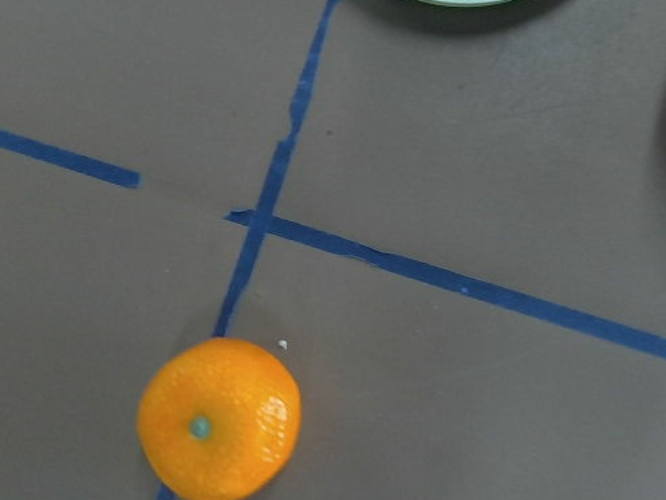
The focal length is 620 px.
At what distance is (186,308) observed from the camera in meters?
0.332

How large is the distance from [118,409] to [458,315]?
0.185 m

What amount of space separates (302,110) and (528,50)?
0.125 meters

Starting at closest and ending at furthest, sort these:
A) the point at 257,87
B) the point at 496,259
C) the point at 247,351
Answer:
the point at 247,351, the point at 496,259, the point at 257,87

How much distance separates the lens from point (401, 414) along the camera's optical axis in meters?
0.314

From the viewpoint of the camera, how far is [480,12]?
1.086 feet

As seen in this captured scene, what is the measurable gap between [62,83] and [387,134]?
19.0 cm

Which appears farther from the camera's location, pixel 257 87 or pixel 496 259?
pixel 257 87

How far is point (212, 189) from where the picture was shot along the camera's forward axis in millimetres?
338

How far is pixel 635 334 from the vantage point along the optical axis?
0.305 metres

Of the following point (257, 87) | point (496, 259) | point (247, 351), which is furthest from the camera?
point (257, 87)

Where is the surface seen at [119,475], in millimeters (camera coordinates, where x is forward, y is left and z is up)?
(327, 111, -117)

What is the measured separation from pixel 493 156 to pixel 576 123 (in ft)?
0.151

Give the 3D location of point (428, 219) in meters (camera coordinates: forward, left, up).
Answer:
(0.322, -0.050, 0.016)

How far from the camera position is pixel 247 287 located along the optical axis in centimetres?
33.0

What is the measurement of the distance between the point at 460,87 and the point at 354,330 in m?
0.141

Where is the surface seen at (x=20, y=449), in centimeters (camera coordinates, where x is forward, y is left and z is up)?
(33.5, 16.7, -10.7)

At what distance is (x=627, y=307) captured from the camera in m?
0.306

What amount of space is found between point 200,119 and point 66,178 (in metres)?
0.083

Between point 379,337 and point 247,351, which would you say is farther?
point 379,337

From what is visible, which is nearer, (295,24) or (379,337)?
(379,337)

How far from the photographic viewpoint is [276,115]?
13.31 inches

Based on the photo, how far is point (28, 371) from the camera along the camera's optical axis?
0.339 m
